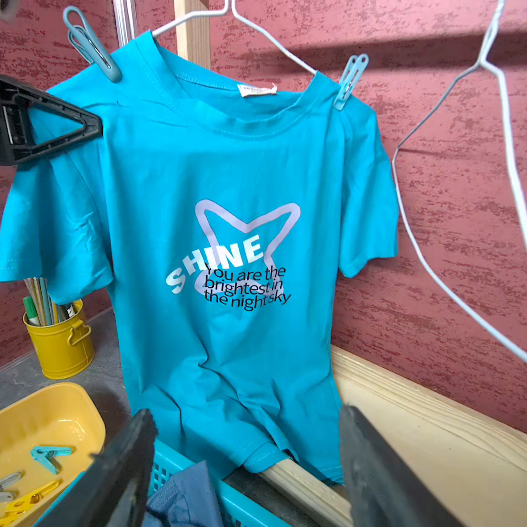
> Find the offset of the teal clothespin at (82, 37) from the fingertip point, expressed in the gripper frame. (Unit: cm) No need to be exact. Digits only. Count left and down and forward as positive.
[+14, -13, +25]
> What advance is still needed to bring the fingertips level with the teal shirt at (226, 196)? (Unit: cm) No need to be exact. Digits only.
31
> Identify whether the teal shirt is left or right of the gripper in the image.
left
